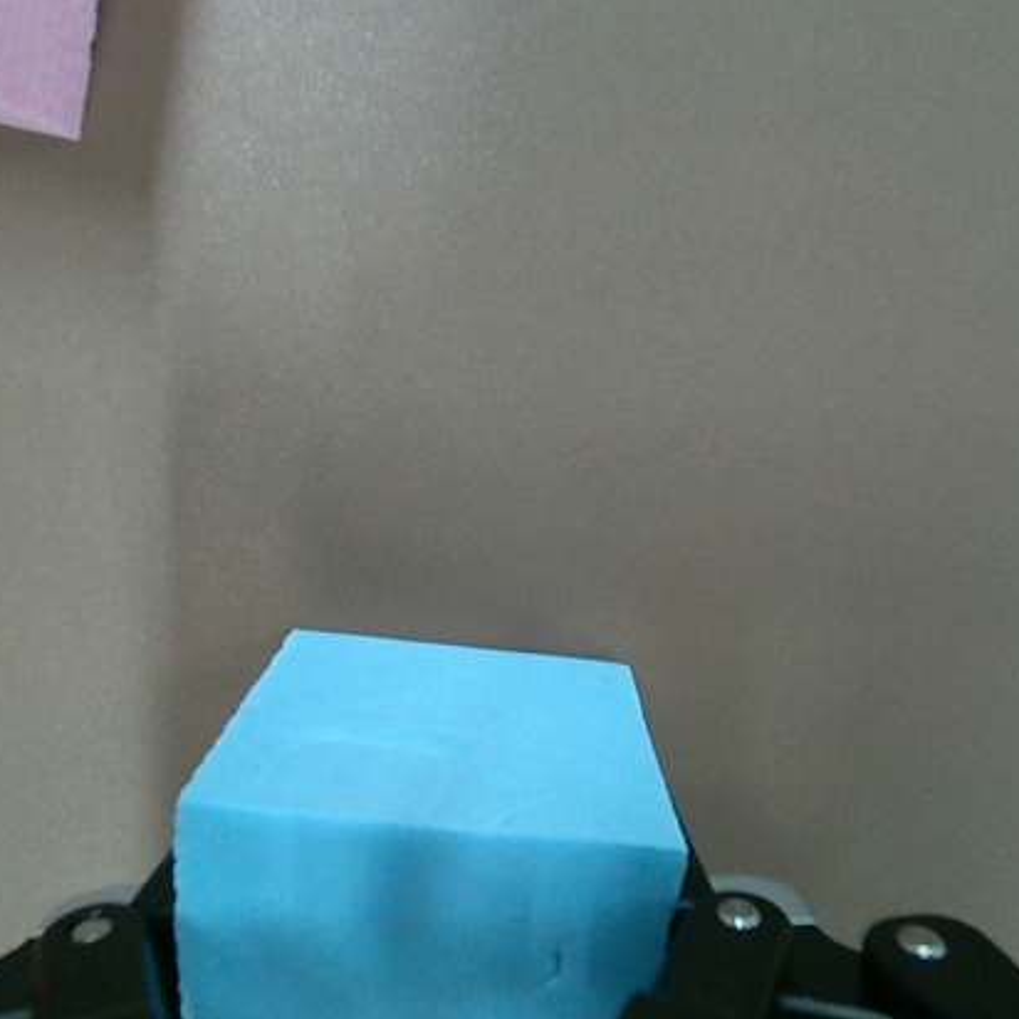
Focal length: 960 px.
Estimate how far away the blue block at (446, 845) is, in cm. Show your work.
Real span ≈ 5.9 cm
Edge pixels: (176, 845), (683, 845)
Span in the image = 683 - 176 = 507 px
Distance = focal length · real span / span in the image = 960 · 5.9 / 507 = 11.2 cm
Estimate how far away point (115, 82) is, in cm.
15.6
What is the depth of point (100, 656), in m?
0.17
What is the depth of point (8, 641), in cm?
17.1
